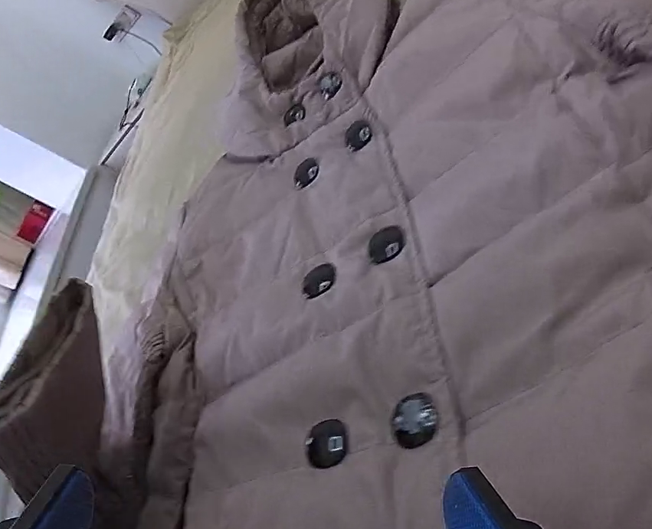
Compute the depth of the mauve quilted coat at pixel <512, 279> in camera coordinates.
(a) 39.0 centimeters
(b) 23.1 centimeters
(b) 23.1 centimeters
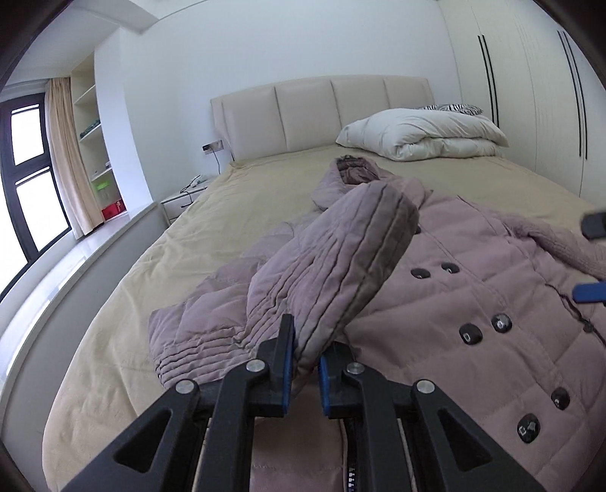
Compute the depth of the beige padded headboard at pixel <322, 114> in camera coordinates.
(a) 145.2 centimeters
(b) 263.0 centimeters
(a) 145.2 centimeters
